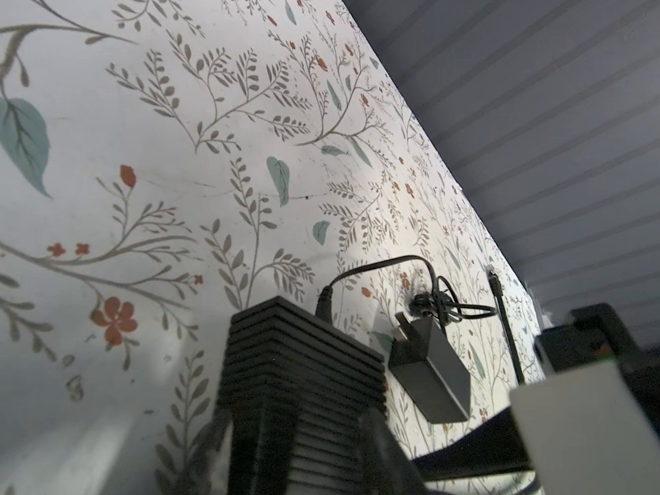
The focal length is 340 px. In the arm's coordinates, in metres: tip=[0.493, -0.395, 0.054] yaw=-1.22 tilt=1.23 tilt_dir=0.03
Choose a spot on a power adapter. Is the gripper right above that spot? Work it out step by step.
Power adapter: at (432, 384)
Going straight down, the gripper lands at: (284, 434)
Offset right in the picture ≈ 0.122 m
Offset up in the picture ≈ 0.036 m
Picture right, in the arm's axes = (cos(yaw), sin(yaw)) = (cos(-1.22), sin(-1.22)) = (0.344, -0.939)
Picture up, in the arm's axes = (-sin(yaw), cos(yaw)) = (0.939, 0.344)
Move = offset right × picture right + offset up × picture up = 0.122 × (0.344, -0.939) + 0.036 × (0.939, 0.344) = (0.076, -0.102) m
Goal = tip + move = (0.493, -0.395) + (0.076, -0.102) = (0.569, -0.497) m
Distance to move = √(0.076² + (-0.102)²) = 0.127 m
Lined up (within 0.02 m)? 0.127 ≥ 0.02, so no
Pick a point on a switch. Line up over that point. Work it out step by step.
Switch: at (300, 353)
Going straight down, the gripper lands at: (284, 434)
Offset right in the picture ≈ 0.006 m
Offset up in the picture ≈ 0.023 m
Picture right, in the arm's axes = (cos(yaw), sin(yaw)) = (cos(-1.22), sin(-1.22)) = (0.344, -0.939)
Picture up, in the arm's axes = (-sin(yaw), cos(yaw)) = (0.939, 0.344)
Move = offset right × picture right + offset up × picture up = 0.006 × (0.344, -0.939) + 0.023 × (0.939, 0.344) = (0.024, 0.002) m
Goal = tip + move = (0.493, -0.395) + (0.024, 0.002) = (0.517, -0.393) m
Distance to move = √(0.024² + 0.002²) = 0.024 m
Lined up before moving (within 0.02 m)? 0.024 ≥ 0.02, so no
